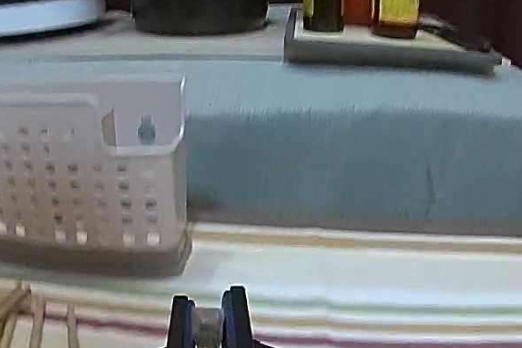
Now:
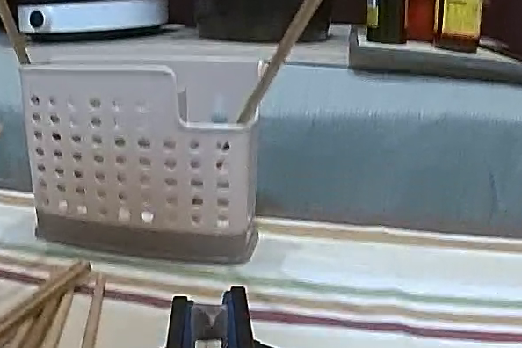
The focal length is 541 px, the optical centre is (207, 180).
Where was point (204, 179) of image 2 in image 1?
[132, 200]
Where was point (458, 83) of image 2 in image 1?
[394, 73]
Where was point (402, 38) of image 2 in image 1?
[338, 24]
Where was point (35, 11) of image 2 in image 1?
out of view
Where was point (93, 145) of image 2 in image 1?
[25, 171]
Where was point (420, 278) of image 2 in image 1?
[350, 285]
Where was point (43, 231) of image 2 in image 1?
out of view
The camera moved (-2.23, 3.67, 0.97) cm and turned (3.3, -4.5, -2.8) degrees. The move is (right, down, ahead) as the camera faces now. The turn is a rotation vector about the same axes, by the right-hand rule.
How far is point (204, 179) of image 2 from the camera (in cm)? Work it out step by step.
Match in image 1: (132, 200)
Lens distortion: small
With the camera's turn undone = (132, 200) rotated by (-3.3, 4.5, 2.8) degrees = (173, 228)
Parallax in y = 228 - 179 = 49 px
Pixels from centre = 228 - 180 = 48 px
Depth = (focal length * move down - pixels from centre * move ahead) / parallax = (541 * 3.67 - 48 * 0.97) / 49 = (1985.47 - 46.56) / 49 = 1938.91 / 49 = 39.6 cm
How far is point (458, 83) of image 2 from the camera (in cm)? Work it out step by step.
Match in image 1: (394, 73)
Lens distortion: too large to triangulate
Depth ~ 59.7 cm
